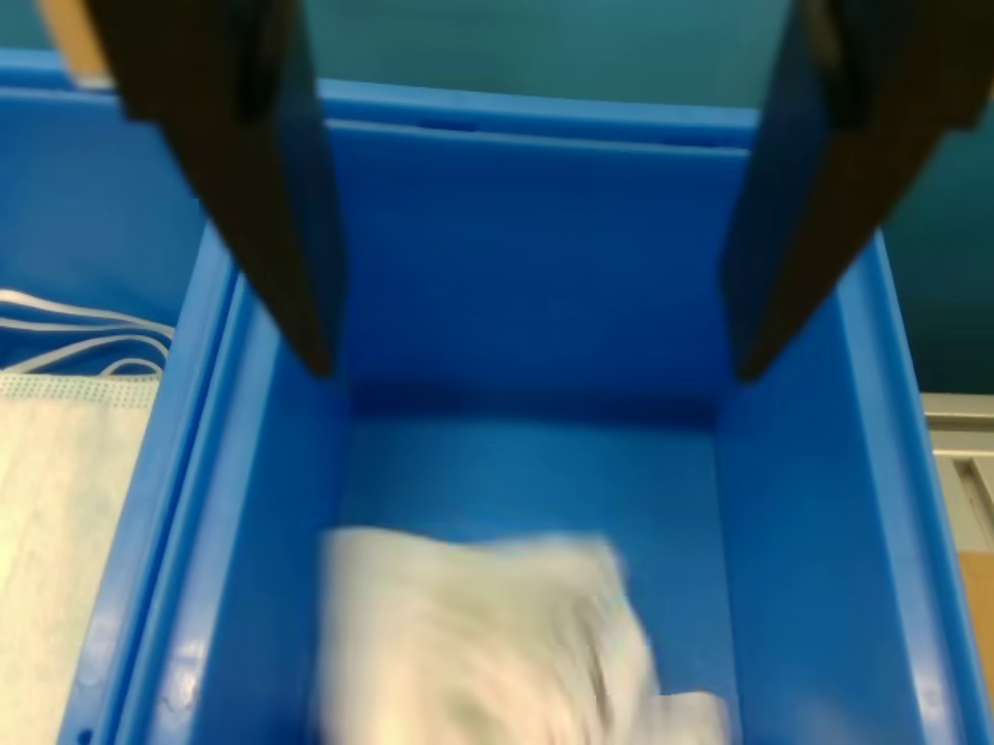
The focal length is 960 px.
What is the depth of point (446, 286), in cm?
30.9
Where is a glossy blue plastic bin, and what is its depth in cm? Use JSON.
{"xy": [536, 384], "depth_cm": 34.9}
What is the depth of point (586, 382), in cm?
34.7
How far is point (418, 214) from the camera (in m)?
0.284
